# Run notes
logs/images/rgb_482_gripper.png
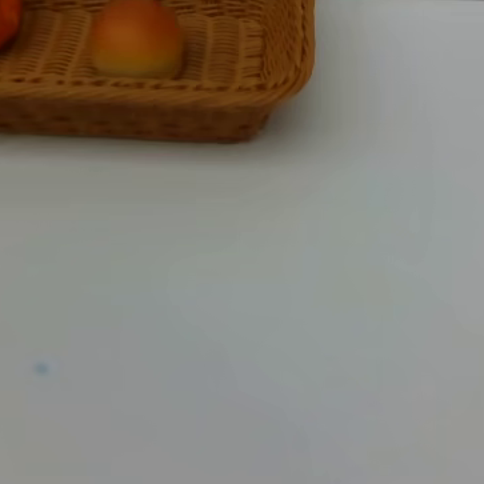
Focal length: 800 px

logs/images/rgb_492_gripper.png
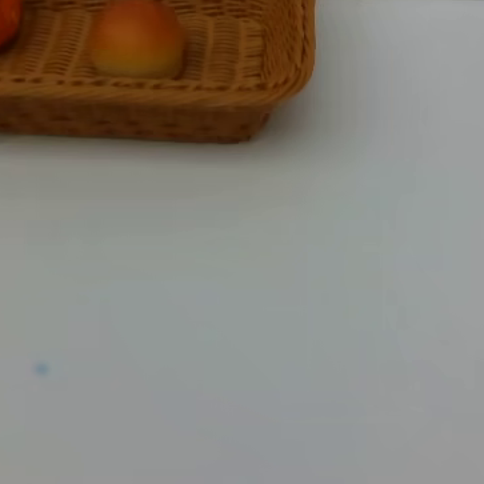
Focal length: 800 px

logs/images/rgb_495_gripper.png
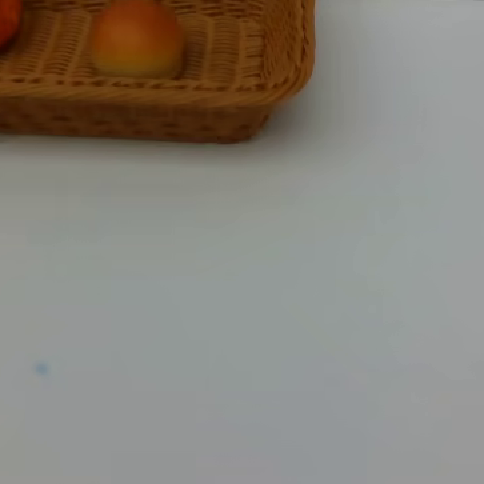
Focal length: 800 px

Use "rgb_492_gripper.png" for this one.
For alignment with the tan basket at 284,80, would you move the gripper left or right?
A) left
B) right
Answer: B
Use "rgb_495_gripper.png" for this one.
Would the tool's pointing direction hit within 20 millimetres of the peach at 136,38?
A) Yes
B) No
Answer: B
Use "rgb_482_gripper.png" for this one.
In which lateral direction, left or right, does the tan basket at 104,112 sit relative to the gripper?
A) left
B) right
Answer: A
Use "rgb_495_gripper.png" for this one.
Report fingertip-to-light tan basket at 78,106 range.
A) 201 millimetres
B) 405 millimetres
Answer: B
